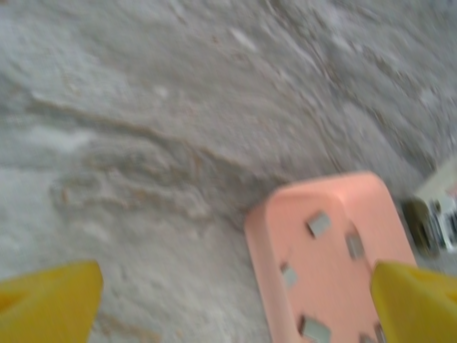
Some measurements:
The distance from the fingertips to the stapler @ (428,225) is 29.0 centimeters.
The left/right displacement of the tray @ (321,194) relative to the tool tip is 8.0 centimeters to the right.
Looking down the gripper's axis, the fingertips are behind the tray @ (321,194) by 15.8 centimeters.
